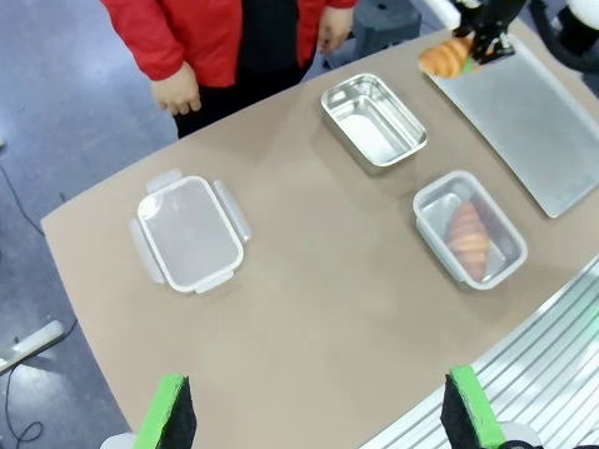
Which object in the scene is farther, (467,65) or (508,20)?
(467,65)

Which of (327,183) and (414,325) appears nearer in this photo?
(414,325)

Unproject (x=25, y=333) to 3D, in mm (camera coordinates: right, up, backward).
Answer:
(-1070, -402, -1507)

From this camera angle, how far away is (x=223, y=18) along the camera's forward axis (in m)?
0.72

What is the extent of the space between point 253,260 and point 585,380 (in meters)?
0.73

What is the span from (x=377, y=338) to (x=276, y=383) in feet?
0.55

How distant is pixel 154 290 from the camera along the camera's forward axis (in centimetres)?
68.9

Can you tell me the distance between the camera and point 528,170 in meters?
0.81

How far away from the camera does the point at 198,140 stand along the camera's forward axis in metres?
0.81

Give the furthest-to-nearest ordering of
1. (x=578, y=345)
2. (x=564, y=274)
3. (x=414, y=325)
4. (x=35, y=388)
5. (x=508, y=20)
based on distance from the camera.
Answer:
(x=35, y=388) > (x=578, y=345) > (x=564, y=274) > (x=414, y=325) > (x=508, y=20)

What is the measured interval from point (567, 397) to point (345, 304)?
533 mm

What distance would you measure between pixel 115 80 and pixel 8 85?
66.3cm

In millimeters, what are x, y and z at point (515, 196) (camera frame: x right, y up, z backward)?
(406, 57, -790)

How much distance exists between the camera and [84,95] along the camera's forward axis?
77.14 inches

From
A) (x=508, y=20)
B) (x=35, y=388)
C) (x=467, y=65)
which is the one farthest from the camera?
(x=35, y=388)

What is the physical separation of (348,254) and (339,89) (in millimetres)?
310

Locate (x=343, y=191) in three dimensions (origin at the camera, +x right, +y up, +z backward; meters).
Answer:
(0.074, 0.056, -0.773)

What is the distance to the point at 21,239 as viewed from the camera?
165.9 cm

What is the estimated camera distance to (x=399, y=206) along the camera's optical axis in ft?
2.52

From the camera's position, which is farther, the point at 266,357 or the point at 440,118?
the point at 440,118

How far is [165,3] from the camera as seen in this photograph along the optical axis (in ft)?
2.24

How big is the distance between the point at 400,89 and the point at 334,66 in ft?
4.01

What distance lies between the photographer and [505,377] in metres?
0.79
